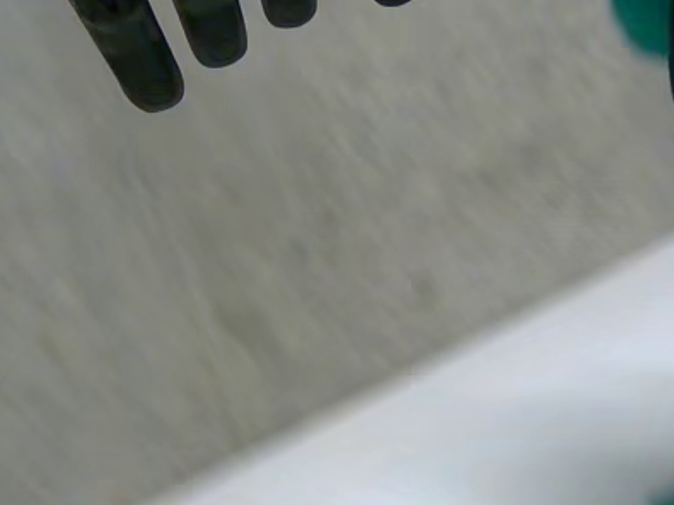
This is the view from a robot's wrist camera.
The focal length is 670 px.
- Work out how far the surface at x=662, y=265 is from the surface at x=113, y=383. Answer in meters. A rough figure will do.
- ~0.57 m
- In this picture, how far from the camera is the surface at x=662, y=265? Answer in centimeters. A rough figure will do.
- ~71 cm
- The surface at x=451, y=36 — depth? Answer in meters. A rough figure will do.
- ~0.70 m
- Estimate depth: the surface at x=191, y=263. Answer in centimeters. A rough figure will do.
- ~57 cm
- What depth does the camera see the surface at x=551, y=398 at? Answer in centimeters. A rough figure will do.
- ~46 cm
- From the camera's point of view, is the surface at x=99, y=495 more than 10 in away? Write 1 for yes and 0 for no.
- 1
